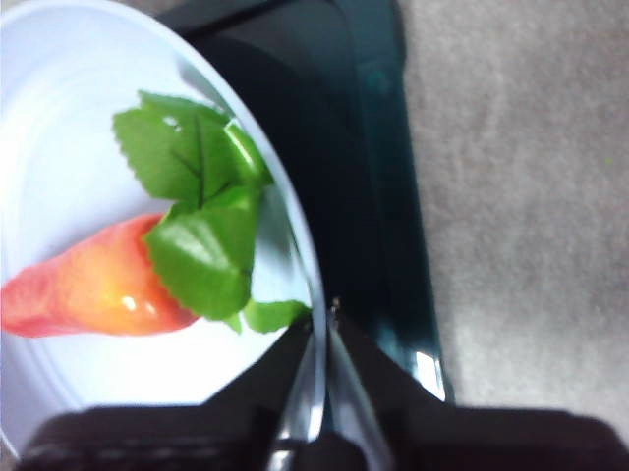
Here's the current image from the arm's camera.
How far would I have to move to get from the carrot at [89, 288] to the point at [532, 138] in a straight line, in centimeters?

Around 13.0cm, point to point.

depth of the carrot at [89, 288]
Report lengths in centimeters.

Maybe 13.1cm.

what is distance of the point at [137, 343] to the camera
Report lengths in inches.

The camera is 7.5in from the point at [137, 343].

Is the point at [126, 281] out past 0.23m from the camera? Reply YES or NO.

NO

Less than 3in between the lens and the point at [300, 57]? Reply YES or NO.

NO

